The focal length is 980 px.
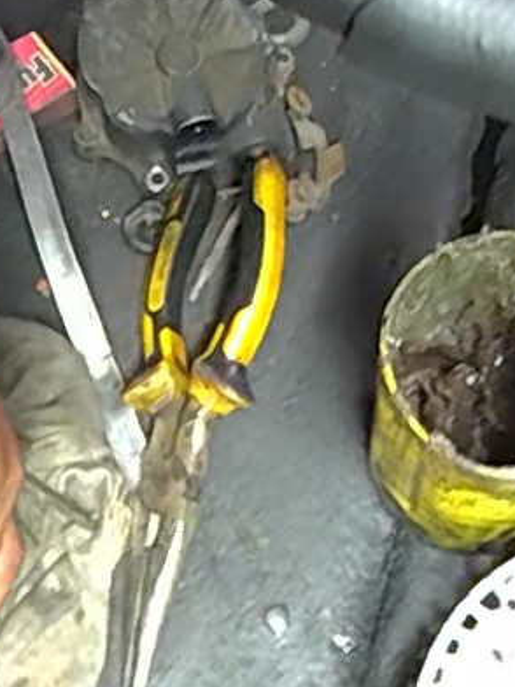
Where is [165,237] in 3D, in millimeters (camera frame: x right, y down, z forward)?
(-37, -44, 397)

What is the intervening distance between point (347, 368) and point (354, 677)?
111mm

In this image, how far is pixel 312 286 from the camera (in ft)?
1.347

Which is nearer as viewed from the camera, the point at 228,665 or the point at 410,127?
the point at 228,665

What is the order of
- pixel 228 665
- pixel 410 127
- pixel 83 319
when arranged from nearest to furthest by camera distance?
pixel 228 665 → pixel 83 319 → pixel 410 127

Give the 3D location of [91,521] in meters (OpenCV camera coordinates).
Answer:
(-0.059, 0.063, 0.365)

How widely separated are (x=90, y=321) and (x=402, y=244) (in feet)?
0.447

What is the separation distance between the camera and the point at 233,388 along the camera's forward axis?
0.356 metres

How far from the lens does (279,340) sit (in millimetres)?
401

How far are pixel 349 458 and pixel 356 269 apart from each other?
0.081m

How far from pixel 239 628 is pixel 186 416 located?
75 millimetres

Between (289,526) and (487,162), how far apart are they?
0.650ft

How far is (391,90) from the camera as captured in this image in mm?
451

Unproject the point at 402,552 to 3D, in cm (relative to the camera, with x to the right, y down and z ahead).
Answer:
(5.3, 7.6, 37.0)

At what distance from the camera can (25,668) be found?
35.0 cm

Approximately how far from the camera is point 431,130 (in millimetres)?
444

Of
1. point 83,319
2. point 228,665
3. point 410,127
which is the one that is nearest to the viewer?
point 228,665

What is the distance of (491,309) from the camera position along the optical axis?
0.334 m

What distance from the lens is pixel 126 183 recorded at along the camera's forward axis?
43.2 cm

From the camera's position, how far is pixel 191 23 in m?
0.396

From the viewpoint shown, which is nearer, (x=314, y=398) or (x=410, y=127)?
(x=314, y=398)

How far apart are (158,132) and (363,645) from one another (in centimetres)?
20.7
